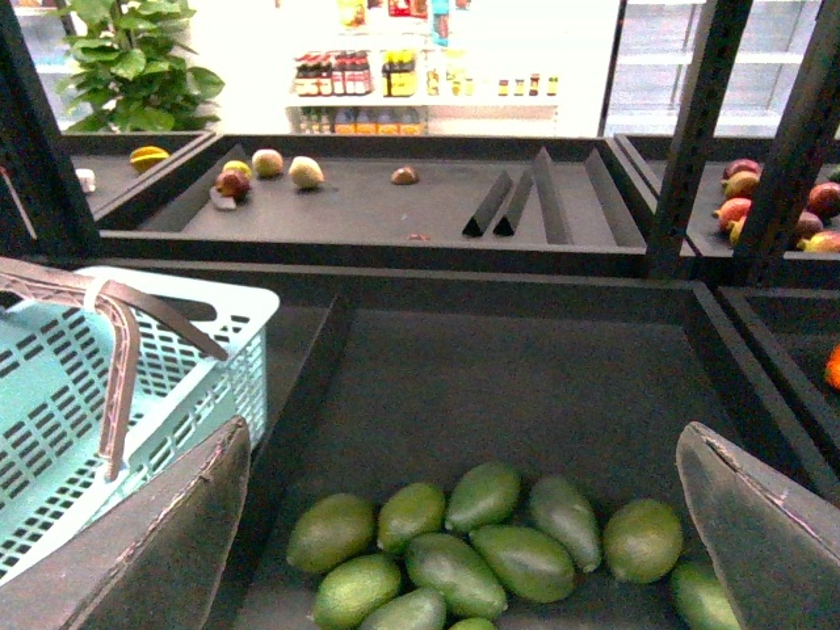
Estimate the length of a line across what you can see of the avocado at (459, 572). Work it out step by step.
Physical size ≈ 4.9 cm
Opposite edges: (442, 595), (476, 551)
Size in the image = √((476 - 442)² + (595 - 551)²) = 56 px
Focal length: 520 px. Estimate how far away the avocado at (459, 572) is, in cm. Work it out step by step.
Depth = focal length · physical size / size in the image = 520 · 4.9 / 56 = 45.5 cm
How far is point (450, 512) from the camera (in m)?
0.523
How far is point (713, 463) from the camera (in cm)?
8.9
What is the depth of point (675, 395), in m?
0.714
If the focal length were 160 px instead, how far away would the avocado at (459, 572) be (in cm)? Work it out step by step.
Depth = focal length · physical size / size in the image = 160 · 4.9 / 56 = 14.0 cm
